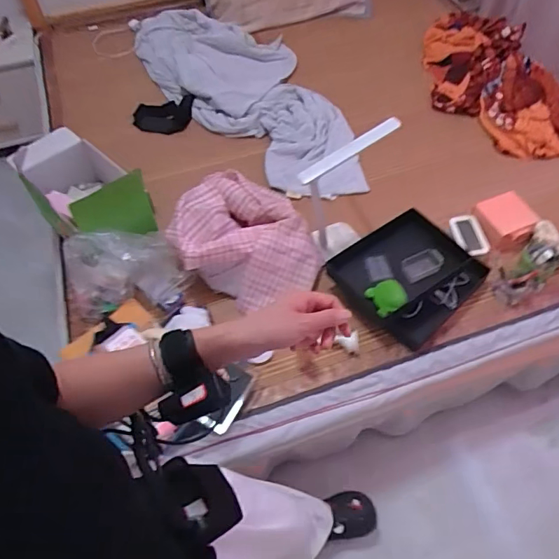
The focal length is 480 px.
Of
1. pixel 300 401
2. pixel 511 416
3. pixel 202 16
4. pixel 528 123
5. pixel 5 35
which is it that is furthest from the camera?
pixel 5 35

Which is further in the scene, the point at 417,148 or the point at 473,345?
the point at 417,148

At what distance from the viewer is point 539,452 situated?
1.534 metres

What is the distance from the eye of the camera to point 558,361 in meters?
1.319

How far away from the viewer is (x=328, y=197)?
1.458 metres

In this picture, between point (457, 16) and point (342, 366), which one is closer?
point (342, 366)

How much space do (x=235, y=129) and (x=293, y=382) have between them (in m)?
0.942

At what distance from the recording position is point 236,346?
1.593ft

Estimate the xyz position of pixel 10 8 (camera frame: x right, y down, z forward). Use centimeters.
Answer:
(-122.0, -122.6, 215.5)

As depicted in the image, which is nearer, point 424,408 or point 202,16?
point 424,408

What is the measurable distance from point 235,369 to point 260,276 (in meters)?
0.258

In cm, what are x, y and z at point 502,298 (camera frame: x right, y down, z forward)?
(57.0, 4.7, 121.5)

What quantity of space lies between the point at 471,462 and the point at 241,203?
1146 mm

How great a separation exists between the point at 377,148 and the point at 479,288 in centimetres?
55.4

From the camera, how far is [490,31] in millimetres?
1664

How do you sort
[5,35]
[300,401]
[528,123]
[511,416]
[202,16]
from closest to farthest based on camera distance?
[300,401] < [528,123] < [511,416] < [202,16] < [5,35]

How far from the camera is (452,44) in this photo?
1.659 m

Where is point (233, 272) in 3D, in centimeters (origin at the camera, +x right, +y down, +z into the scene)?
(-11.9, -1.9, 123.5)

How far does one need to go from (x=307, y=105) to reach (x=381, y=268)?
2.395 ft

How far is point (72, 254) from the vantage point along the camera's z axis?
1.180m

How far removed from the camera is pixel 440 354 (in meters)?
1.152

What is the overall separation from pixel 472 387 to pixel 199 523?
98.7 cm

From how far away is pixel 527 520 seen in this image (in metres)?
1.456
